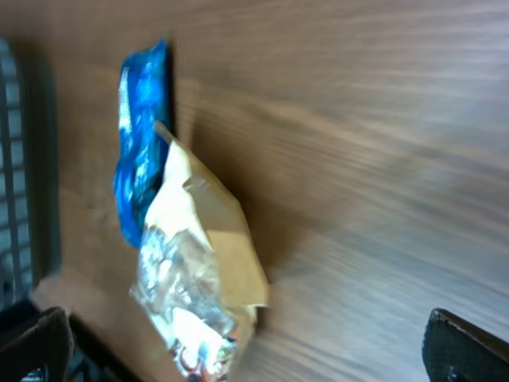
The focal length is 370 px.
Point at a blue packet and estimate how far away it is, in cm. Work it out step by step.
Position in the image: (143, 87)
Opposite edges: (138, 247), (149, 49)
Size in pixels = sqrt((149 - 138)^2 + (247 - 49)^2) = 198 px
True size: about 17.4 cm
Depth = focal length * true size / size in pixels = 370 * 17.4 / 198 = 32.5 cm
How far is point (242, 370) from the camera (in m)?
0.34
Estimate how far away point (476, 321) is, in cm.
20.5
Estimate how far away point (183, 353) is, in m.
0.30
